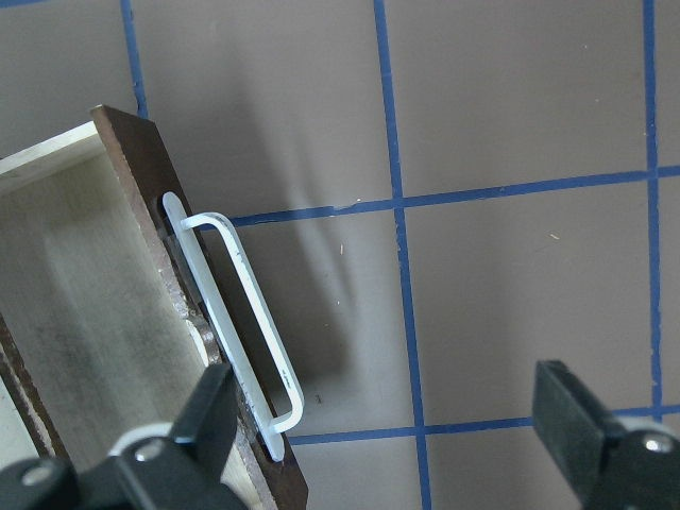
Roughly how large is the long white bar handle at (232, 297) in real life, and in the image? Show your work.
Physical span ≈ 16.8 cm
Edges: (198, 213), (287, 429)
Apparent span = √((287 − 198)² + (429 − 213)²) = 234 px
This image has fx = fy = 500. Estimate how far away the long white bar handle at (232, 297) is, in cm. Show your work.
Depth = focal length × physical span ÷ apparent span = 500 × 16.8 ÷ 234 = 35.9 cm
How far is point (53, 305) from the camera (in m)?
0.39
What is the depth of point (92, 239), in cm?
37.8
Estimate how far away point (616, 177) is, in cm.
46.6
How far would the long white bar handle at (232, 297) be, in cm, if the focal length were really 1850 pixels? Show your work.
Depth = focal length × physical span ÷ apparent span = 1850 × 16.8 ÷ 234 = 132.8 cm
